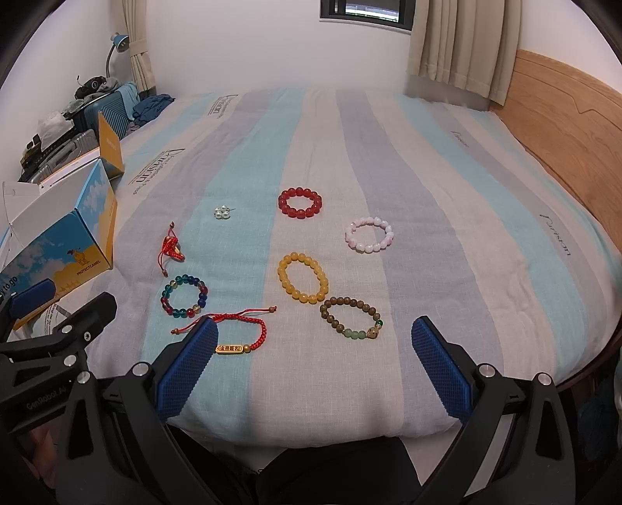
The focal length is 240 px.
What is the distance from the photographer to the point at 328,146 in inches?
22.90

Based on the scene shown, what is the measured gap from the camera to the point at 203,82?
97.0 centimetres

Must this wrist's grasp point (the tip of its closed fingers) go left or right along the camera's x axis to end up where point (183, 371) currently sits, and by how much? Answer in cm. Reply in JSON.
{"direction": "left", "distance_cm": 5.0}

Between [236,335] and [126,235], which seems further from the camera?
[126,235]

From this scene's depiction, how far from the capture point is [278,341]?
0.770 ft

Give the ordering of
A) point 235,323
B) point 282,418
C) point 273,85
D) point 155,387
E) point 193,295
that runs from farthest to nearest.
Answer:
point 273,85
point 193,295
point 235,323
point 282,418
point 155,387

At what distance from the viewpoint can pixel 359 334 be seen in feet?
0.783

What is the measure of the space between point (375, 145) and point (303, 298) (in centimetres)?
51.5

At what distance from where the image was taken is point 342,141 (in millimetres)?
611

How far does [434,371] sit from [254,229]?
0.309m

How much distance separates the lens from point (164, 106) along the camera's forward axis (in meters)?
0.918

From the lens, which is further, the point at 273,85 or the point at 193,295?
the point at 273,85

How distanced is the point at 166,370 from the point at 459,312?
30.8 cm

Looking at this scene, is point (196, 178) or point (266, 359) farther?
point (196, 178)

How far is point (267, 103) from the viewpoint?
0.876 m

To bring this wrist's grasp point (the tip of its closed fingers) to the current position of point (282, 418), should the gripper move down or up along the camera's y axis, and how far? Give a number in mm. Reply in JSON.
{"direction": "down", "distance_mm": 118}

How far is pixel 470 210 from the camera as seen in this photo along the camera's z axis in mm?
408

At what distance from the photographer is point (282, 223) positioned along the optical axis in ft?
1.163

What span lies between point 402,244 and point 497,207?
0.317 meters

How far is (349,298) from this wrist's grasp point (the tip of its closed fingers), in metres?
0.146

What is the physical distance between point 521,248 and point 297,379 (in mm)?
451

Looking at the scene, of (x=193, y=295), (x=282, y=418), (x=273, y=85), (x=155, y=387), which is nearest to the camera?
(x=155, y=387)

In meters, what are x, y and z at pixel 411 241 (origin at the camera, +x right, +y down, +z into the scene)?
(0.141, -0.018, 0.340)

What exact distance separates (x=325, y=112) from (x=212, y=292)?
808mm

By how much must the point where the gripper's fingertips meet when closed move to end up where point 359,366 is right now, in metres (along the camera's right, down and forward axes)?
(0.040, 0.077, 0.090)

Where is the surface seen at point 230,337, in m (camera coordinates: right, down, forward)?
(-0.093, 0.090, 0.232)

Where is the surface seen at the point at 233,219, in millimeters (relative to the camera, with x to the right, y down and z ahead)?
(-133, -54, 360)
